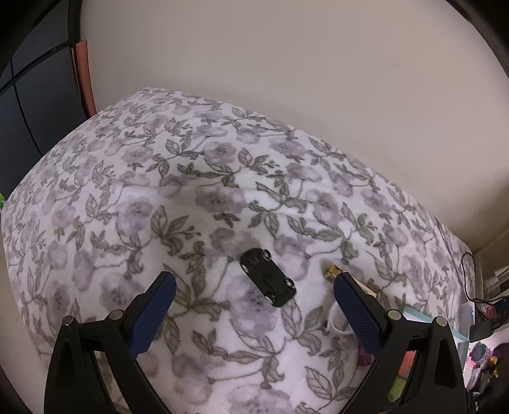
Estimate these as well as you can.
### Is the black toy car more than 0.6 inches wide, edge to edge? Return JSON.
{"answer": true}

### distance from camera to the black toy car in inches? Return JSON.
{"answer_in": 7.9}

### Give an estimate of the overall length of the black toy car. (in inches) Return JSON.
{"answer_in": 2.9}

